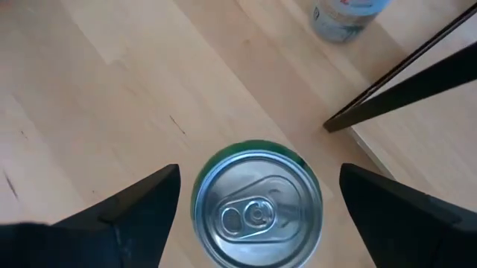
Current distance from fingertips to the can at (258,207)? About 1.4 cm
